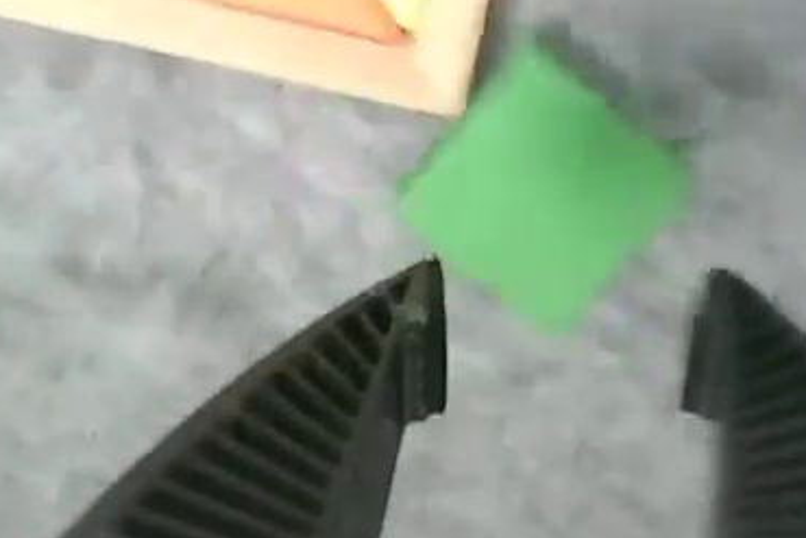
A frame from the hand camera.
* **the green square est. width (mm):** 36
